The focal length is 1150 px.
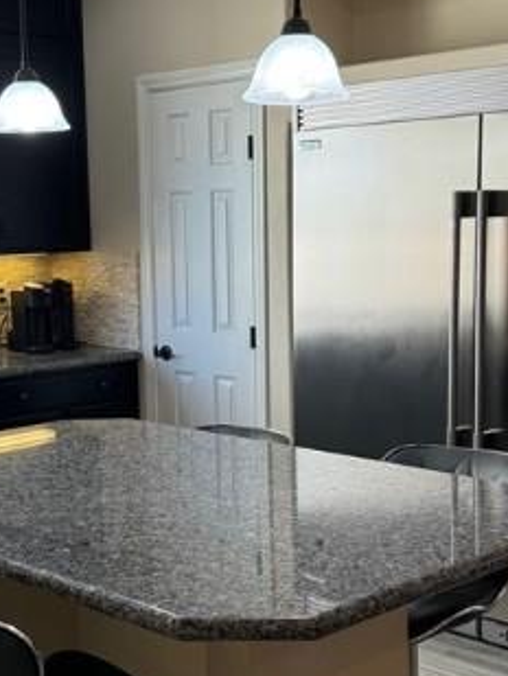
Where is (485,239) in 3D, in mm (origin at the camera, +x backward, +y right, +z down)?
(-3879, 758, -322)

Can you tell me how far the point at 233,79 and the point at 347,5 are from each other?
1.90 feet

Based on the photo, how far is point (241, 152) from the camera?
4778 mm

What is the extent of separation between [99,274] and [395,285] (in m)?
1.87

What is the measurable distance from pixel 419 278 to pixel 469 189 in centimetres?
37

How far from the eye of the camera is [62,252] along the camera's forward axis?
556 centimetres

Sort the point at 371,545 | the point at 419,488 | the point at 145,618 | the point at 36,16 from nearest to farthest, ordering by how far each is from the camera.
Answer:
the point at 145,618 → the point at 371,545 → the point at 419,488 → the point at 36,16

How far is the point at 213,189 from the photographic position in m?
4.92

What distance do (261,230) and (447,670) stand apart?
188 centimetres

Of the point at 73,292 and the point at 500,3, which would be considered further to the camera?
the point at 73,292

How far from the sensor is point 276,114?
4.63 m

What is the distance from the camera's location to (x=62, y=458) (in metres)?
2.93

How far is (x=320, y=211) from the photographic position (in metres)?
4.36

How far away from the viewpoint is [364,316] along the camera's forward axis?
4275mm

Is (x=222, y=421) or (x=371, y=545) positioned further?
(x=222, y=421)

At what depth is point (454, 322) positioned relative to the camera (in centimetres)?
398

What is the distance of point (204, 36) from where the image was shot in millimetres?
4858

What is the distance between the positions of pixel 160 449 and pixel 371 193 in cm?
157

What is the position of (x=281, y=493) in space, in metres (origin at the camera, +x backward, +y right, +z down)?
(-2.56, 0.06, 0.35)

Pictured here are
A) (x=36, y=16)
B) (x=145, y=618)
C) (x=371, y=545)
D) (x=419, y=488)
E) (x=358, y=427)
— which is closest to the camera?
(x=145, y=618)

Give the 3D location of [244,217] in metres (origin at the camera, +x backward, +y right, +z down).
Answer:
(-4.80, -0.05, -0.50)

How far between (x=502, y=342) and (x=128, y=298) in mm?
2096
